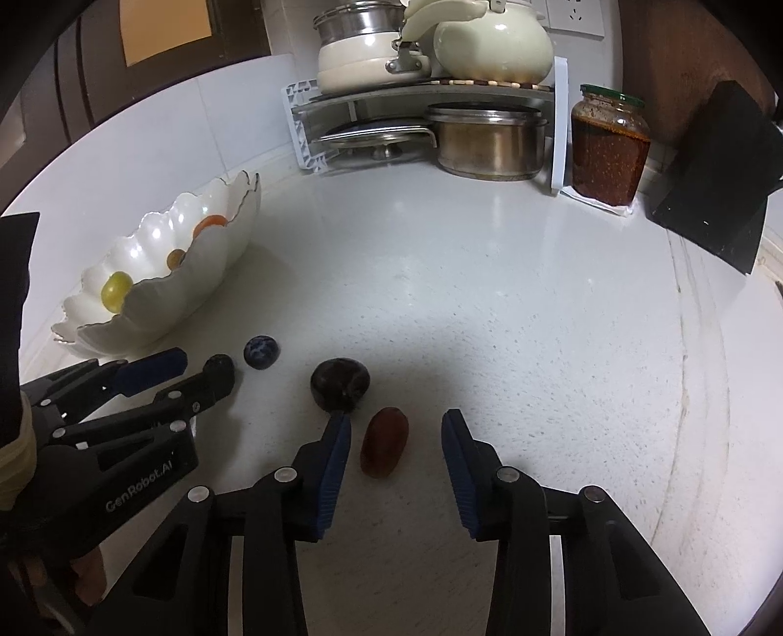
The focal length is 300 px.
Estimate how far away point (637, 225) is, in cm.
24.3
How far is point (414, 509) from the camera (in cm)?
11.1
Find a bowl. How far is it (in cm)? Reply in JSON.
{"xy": [161, 297], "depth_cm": 16.4}
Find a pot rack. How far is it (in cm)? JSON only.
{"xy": [357, 106], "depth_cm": 46.1}
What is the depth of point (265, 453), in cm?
13.6
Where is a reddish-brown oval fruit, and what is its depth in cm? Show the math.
Location: (384, 442)
Endpoints: (364, 436), (403, 448)
Size in pixels = sqrt((403 - 364)^2 + (448 - 436)^2) = 41 px
Real size: about 1.7 cm
Depth = focal length * real size / size in pixels = 300 * 1.7 / 41 = 12.4 cm
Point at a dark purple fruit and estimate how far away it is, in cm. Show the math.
Location: (338, 380)
Endpoints: (322, 408), (354, 360)
Size in pixels = sqrt((354 - 322)^2 + (408 - 360)^2) = 58 px
Real size: about 2.8 cm
Depth = focal length * real size / size in pixels = 300 * 2.8 / 58 = 14.5 cm
